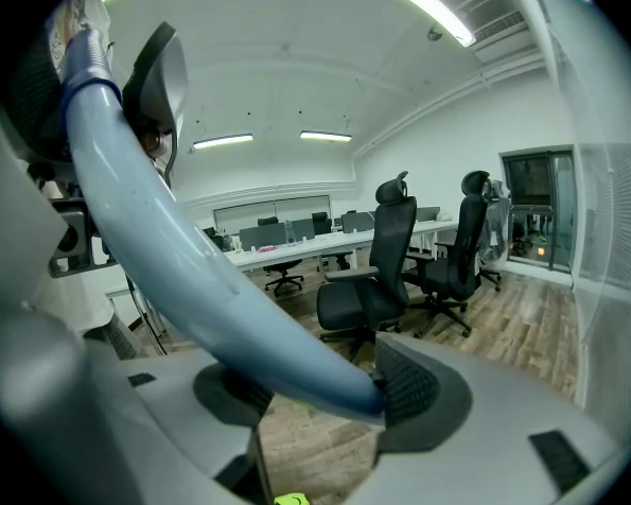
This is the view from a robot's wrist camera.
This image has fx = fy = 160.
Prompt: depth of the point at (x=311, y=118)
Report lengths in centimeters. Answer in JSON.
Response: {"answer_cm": 312}

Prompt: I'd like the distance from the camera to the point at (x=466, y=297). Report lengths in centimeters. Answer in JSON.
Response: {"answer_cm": 80}

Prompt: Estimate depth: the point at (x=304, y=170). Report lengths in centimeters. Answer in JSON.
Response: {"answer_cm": 435}

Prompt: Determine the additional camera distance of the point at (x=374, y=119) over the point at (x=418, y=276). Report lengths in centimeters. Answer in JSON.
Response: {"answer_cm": 207}

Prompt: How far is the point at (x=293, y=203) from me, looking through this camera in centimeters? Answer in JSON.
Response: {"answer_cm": 485}

